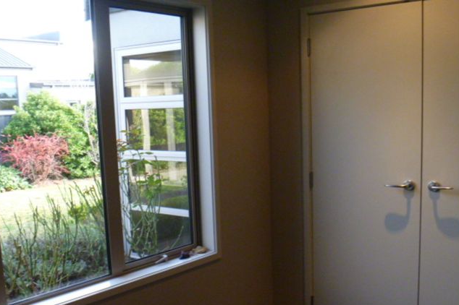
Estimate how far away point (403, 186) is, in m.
2.998
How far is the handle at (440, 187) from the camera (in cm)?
290.1
